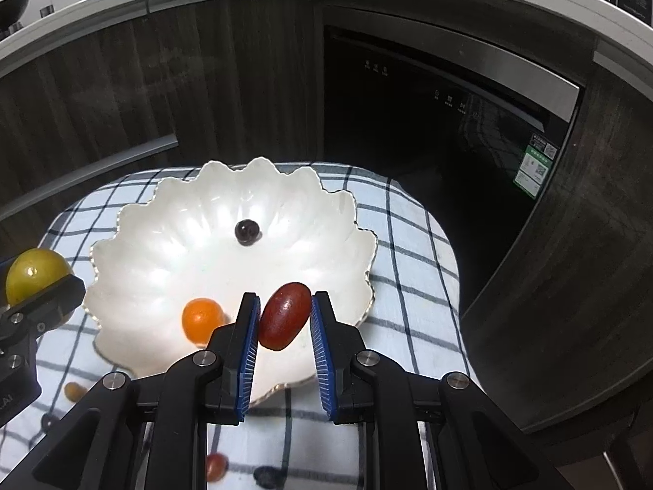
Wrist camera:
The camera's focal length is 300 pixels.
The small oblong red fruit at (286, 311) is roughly seventeen millimetres across.
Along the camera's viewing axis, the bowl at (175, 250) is three hundred forty-nine millimetres out.
